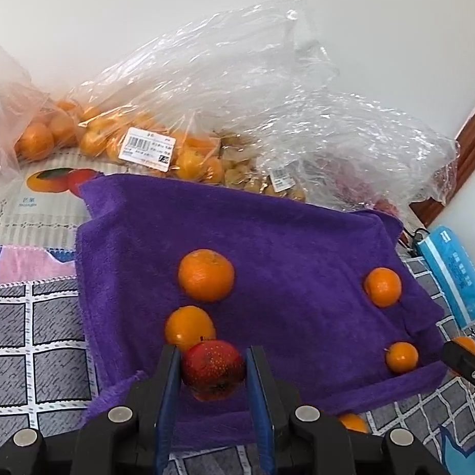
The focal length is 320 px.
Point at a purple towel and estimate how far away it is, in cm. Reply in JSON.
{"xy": [298, 301], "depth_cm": 27.4}
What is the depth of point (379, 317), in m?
0.292
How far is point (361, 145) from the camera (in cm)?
31.6
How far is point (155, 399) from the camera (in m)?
0.084
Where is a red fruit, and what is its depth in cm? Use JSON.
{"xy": [212, 368], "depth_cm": 10.9}
